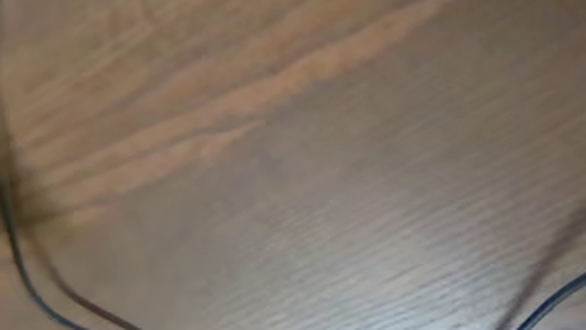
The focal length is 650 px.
the spot at pixel [551, 223] depth from viewpoint: 34.9 cm
sensor-to-spot at pixel [411, 77] distance: 35.8 cm
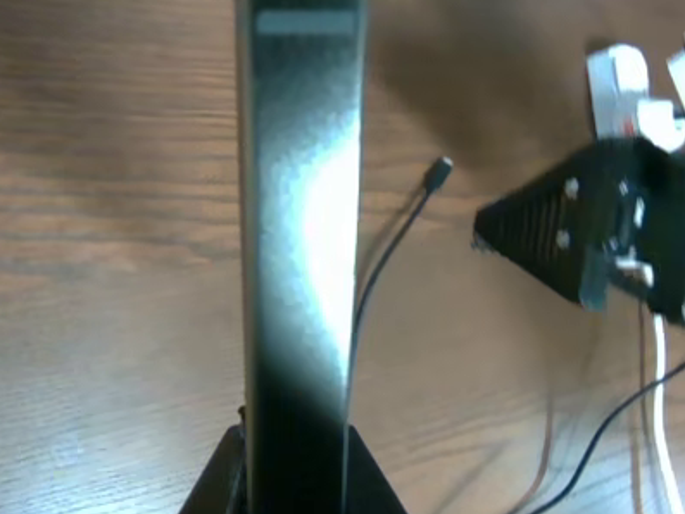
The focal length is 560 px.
the spot at pixel [238, 299] depth from viewpoint: 34.6 cm
sensor-to-spot at pixel [477, 487] distance: 44.4 cm
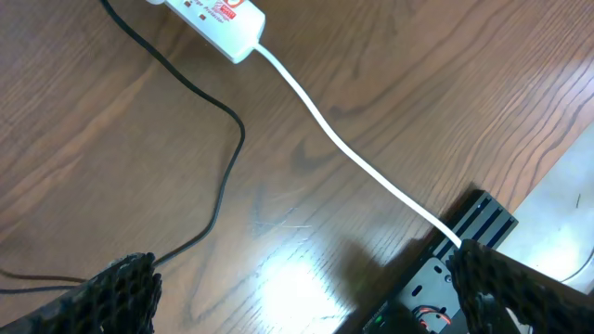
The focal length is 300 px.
the spot at pixel [275, 123] depth from viewpoint: 36.8 cm
sensor-to-spot at pixel [49, 73] distance: 35.1 cm
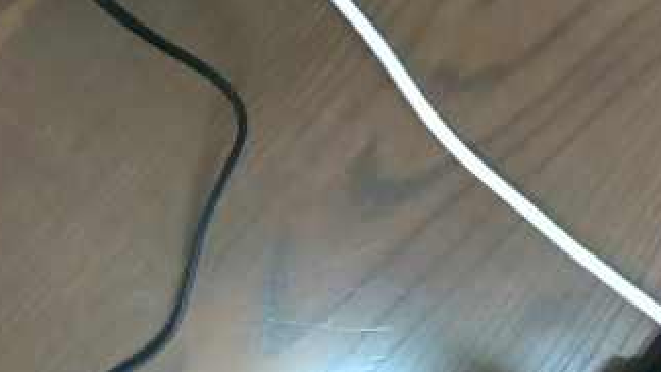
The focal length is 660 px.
the spot at pixel [407, 140] depth from viewpoint: 37.0 cm
sensor-to-spot at pixel [347, 162] distance: 36.9 cm
